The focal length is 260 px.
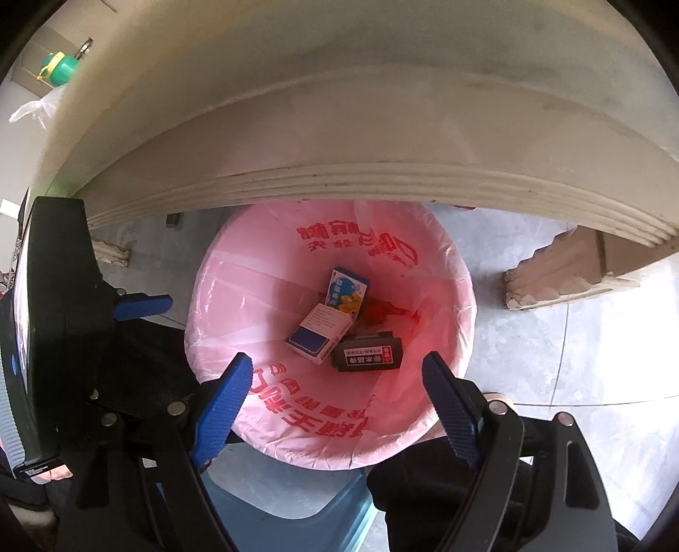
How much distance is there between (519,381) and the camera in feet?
1.169

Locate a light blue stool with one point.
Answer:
[288, 535]

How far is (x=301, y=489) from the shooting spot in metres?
0.434

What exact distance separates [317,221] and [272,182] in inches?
6.89

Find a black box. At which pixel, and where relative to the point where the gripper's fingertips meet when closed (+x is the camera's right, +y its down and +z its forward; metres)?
[367, 357], offset (0.043, 0.063, 0.230)

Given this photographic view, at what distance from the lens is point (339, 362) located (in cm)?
37.1

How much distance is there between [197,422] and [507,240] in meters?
0.501

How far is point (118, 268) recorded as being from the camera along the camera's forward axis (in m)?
0.750

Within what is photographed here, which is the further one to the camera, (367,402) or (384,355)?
(384,355)

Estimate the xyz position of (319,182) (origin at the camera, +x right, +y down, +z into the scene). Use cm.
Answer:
(-0.7, -4.4, 10.4)

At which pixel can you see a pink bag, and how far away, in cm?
(237,305), 28.6 cm

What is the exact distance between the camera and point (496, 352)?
0.378 m

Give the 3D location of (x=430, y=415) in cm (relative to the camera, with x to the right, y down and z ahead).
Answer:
(6.6, 9.1, 15.9)

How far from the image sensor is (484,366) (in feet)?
1.251

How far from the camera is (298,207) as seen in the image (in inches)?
9.89

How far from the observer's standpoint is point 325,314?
38.6 centimetres

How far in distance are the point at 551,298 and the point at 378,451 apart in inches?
10.01

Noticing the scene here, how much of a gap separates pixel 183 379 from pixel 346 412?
0.218 meters

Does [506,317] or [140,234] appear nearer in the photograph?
[506,317]
